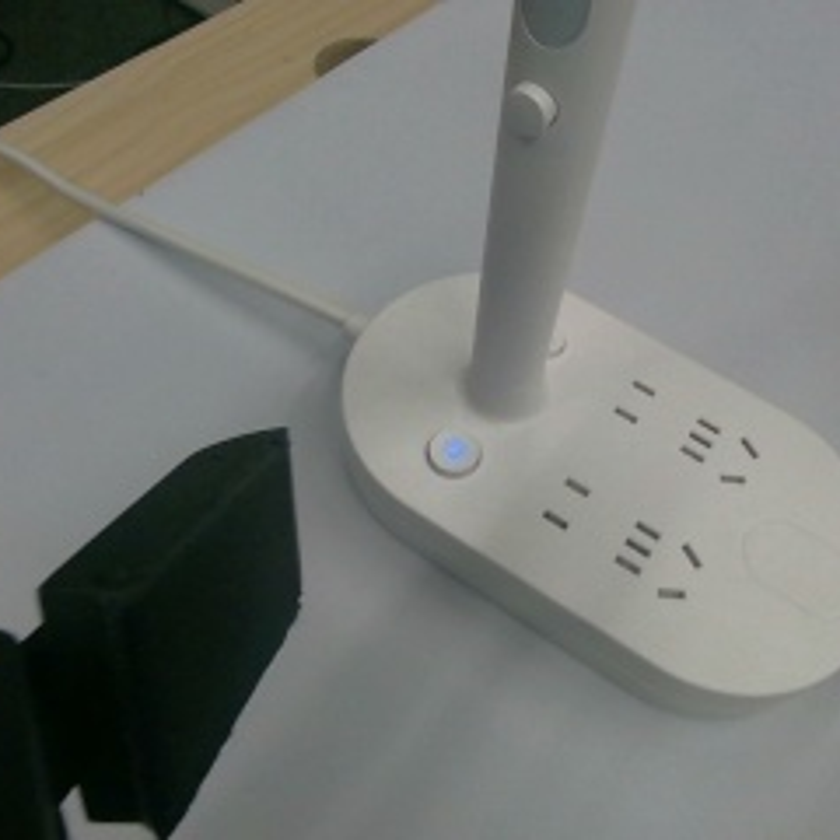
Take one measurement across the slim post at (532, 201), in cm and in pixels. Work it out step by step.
Actual size: about 2.1 cm
Edges: (490, 191), (582, 214)
Apparent size = sqrt((582 - 490)^2 + (214 - 191)^2) = 95 px
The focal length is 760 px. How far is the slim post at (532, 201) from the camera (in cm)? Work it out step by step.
Distance = focal length * actual size / apparent size = 760 * 2.1 / 95 = 16.8 cm
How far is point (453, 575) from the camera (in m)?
0.238
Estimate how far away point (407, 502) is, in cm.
21.9
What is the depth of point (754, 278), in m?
0.324
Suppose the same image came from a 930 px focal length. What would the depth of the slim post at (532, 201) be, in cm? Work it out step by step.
Distance = focal length * actual size / apparent size = 930 * 2.1 / 95 = 20.6 cm
